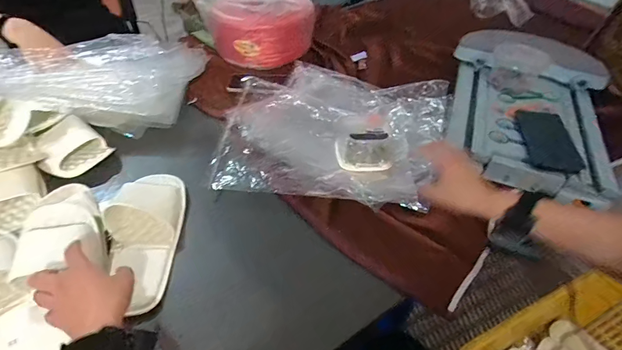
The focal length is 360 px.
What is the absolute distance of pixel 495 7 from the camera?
1.500 meters

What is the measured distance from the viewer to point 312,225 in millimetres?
638

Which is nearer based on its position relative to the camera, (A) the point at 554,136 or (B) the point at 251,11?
(A) the point at 554,136

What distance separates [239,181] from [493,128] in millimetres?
552

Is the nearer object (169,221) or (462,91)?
(169,221)

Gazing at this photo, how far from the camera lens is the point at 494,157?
28.46 inches

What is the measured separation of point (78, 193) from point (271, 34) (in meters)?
0.599

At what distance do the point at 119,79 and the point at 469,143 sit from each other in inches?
28.51

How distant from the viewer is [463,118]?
794 millimetres

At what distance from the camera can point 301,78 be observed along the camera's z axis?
37.94 inches

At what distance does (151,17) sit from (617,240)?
5.962 feet

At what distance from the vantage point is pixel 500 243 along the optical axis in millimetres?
530

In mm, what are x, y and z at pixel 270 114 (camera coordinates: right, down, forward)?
(-90, -133, 799)

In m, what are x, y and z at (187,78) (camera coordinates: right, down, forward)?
(-0.297, -0.231, 0.877)

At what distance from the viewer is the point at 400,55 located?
1.081 meters

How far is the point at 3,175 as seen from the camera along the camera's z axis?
0.630 meters

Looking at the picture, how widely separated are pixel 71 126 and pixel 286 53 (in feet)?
1.906

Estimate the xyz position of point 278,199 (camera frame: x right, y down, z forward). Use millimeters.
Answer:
(-59, 44, 654)

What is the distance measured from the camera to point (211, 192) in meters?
0.673

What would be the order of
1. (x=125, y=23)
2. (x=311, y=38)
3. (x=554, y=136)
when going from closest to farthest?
(x=554, y=136)
(x=311, y=38)
(x=125, y=23)

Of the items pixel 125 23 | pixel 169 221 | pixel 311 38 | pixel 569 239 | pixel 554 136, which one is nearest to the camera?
pixel 569 239

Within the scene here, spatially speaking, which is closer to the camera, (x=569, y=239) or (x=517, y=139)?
(x=569, y=239)

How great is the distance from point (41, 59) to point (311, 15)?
0.672 meters
